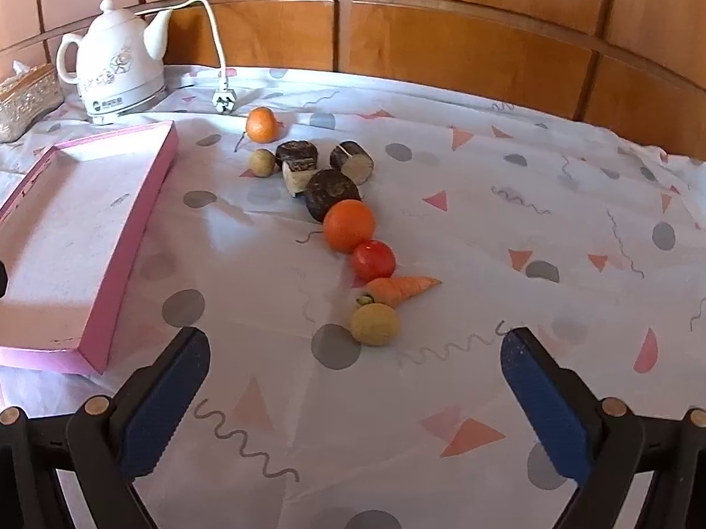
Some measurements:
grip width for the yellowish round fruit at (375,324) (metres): 0.030
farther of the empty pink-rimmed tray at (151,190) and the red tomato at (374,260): empty pink-rimmed tray
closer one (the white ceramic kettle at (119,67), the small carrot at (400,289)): small carrot
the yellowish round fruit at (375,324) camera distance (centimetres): 20.3
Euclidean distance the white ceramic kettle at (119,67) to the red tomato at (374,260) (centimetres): 47.1
